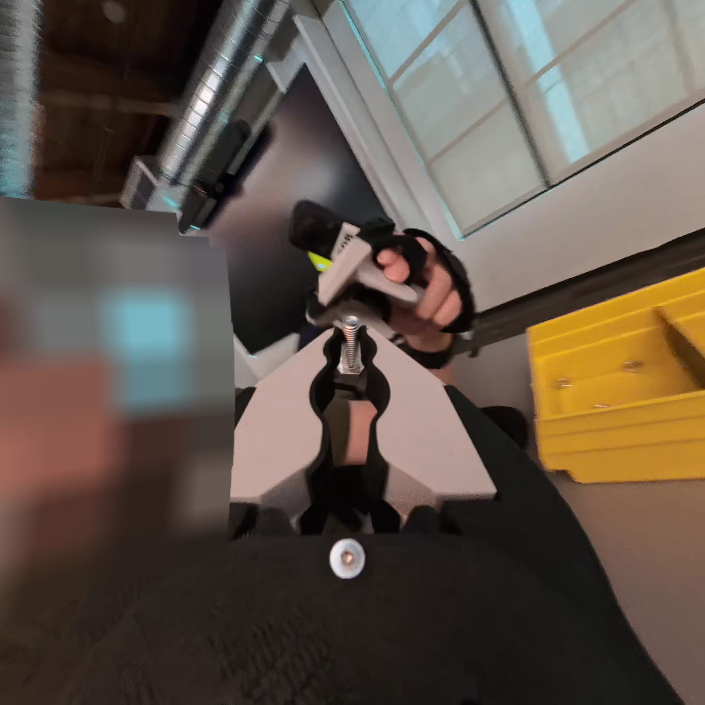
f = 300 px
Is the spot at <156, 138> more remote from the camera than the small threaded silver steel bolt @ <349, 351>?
Yes

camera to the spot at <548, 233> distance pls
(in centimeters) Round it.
Depth: 231 centimeters.

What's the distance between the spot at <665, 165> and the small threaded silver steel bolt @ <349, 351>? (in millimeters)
Roughly 2886 millimeters.

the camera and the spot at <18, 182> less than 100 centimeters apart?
No

